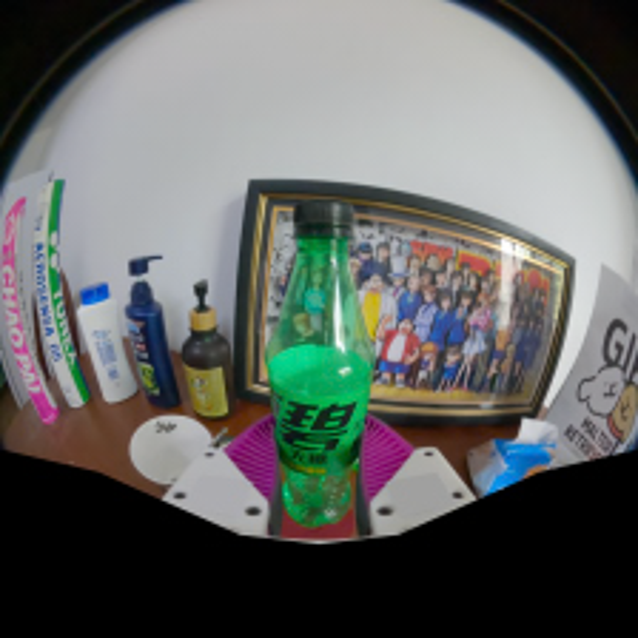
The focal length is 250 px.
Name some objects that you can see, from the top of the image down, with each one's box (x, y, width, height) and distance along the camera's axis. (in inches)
- framed picture: [234, 179, 341, 245]; 13.2 in
- dark blue pump bottle: [125, 256, 54, 151]; 11.8 in
- brown pump bottle: [182, 279, 54, 140]; 11.8 in
- white round disc: [128, 416, 83, 68]; 8.0 in

